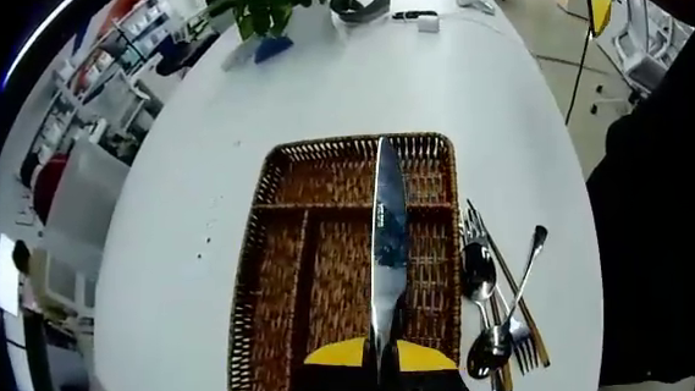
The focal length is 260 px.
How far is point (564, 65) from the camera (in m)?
1.377
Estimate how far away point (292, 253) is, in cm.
32.3
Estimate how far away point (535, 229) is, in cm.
28.6
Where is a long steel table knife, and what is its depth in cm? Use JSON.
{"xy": [389, 252], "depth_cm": 12.6}
